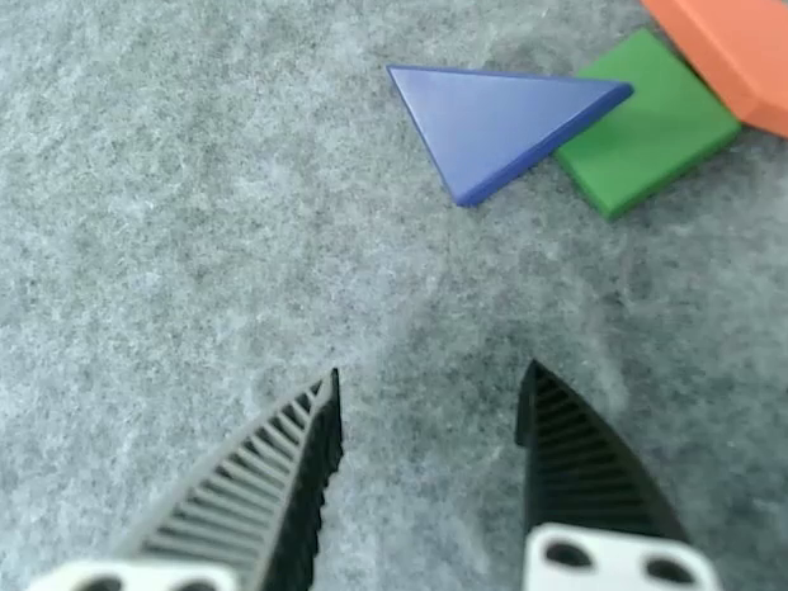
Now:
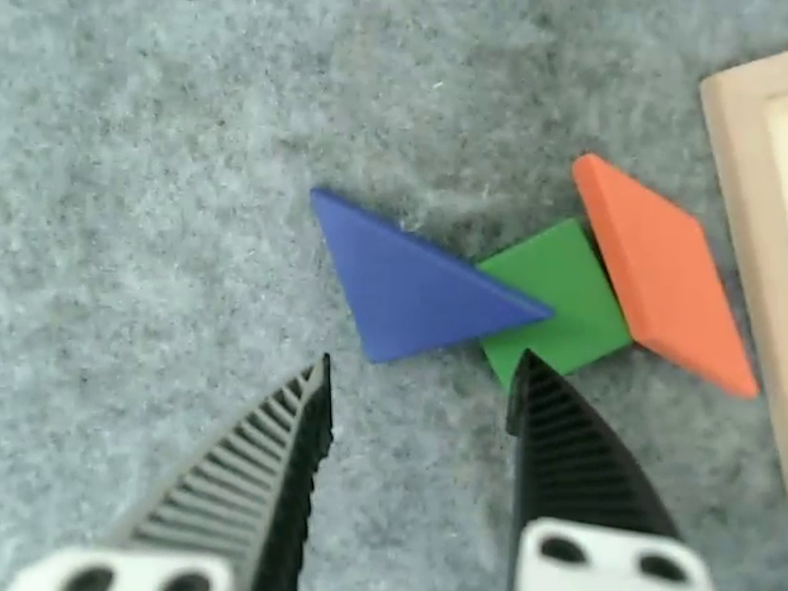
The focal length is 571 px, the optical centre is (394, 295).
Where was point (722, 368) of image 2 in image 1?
out of view
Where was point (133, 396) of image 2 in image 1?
[241, 284]
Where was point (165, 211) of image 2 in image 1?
[270, 121]
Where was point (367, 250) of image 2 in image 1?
[441, 94]
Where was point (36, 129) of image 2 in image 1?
[175, 81]
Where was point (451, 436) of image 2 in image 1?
[552, 278]
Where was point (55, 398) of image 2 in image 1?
[176, 297]
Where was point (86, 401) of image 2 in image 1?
[201, 293]
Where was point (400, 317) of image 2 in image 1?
[477, 140]
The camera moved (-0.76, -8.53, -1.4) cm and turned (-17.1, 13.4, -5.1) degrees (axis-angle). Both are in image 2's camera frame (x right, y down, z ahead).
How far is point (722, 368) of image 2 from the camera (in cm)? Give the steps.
In image 1: out of view, so can't triangulate
Depth by eye ≈ 14.5 cm
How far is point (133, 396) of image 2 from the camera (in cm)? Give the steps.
In image 1: (241, 284)
Lens distortion: small
Corrected for the turn = (241, 284) rotated by (17.1, -13.4, 5.1) degrees = (80, 73)
Shift in y = 73 - 396 = -323 px
Pixels from centre = 73 - 295 = -222 px
Depth = (focal length · move down - pixels from centre · move ahead) / shift = (571 · (-8.53) - (-222) · (-1.4)) / (-323) = (-4870.63 - 310.8) / (-323) = -5181.43 / (-323) = 16.0 cm
